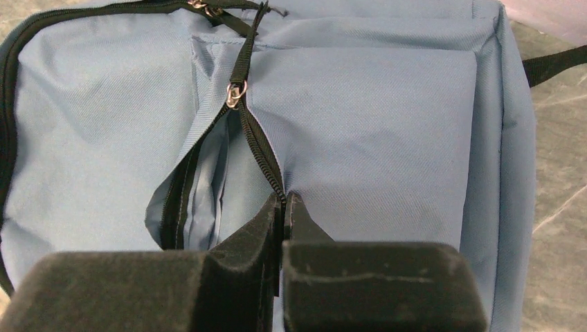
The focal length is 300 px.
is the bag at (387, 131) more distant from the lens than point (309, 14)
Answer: no
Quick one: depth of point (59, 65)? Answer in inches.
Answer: 9.6 in
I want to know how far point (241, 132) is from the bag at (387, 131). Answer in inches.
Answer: 4.1 in
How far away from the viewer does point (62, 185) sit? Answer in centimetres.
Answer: 25.4 cm
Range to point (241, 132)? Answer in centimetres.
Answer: 22.1 cm
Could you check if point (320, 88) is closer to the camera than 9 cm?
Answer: no
